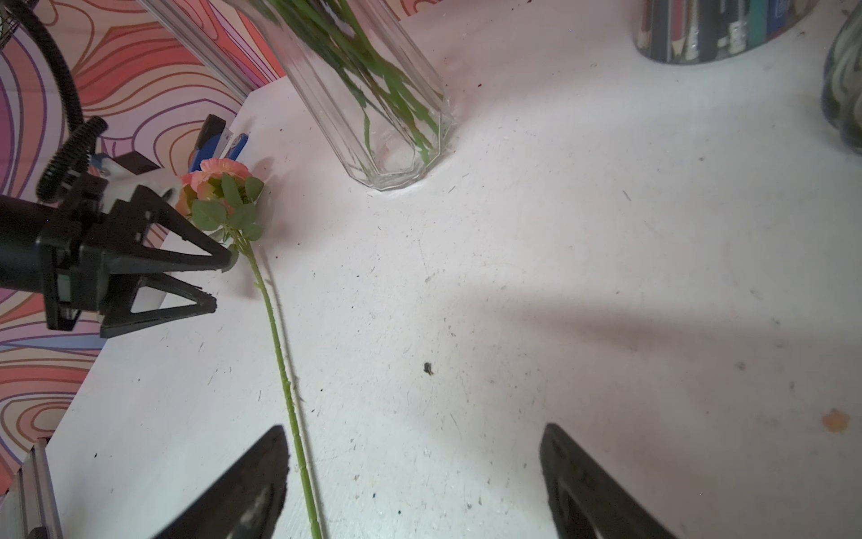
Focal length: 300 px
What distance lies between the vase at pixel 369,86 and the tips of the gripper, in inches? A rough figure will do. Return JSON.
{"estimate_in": 9}

